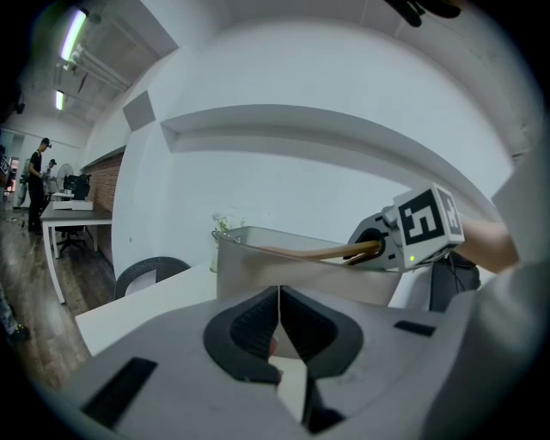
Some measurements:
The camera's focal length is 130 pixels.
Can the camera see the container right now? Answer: Yes.
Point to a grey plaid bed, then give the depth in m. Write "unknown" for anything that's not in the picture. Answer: unknown
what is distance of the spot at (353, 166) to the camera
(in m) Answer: Maybe 0.510 m.
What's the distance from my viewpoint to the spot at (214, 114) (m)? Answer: 0.497 m, roughly.
